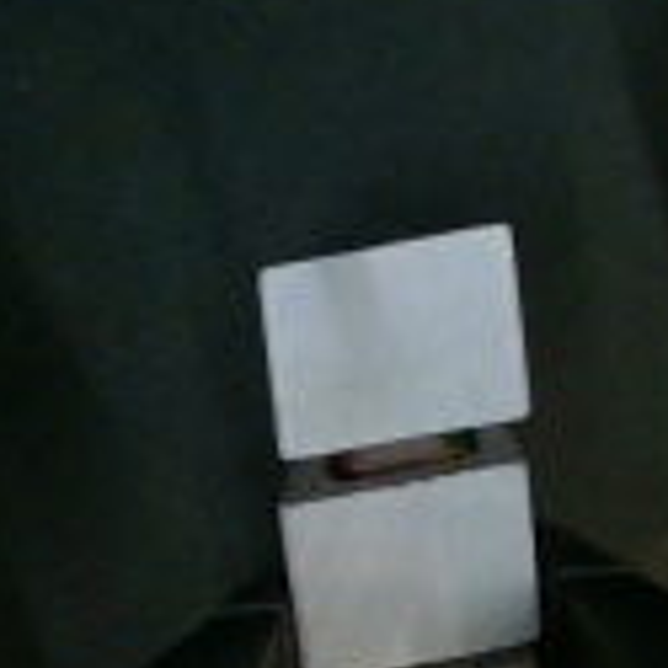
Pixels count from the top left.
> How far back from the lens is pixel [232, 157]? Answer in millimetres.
157
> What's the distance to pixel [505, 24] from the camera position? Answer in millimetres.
152
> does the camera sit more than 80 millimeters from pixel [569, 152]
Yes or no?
yes
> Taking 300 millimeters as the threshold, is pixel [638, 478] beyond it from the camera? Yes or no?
no
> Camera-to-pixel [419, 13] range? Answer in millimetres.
152
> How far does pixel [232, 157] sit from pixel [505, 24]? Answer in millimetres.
52
